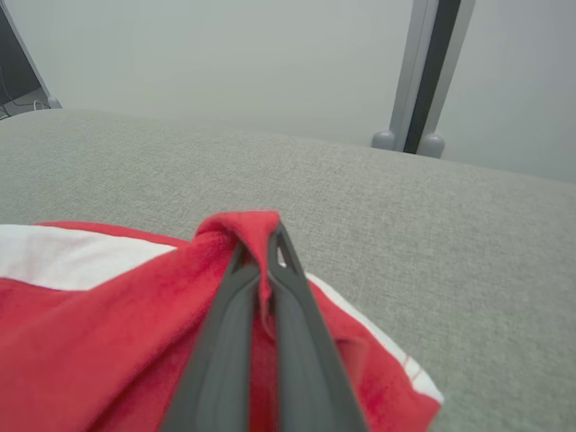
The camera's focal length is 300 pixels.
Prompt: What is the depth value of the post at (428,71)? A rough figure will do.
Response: 546 mm.

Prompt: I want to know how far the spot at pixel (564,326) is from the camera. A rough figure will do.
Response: 137 mm.

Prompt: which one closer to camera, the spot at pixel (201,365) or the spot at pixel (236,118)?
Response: The spot at pixel (201,365).

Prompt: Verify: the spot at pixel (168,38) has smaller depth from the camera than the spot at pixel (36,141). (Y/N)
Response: N.

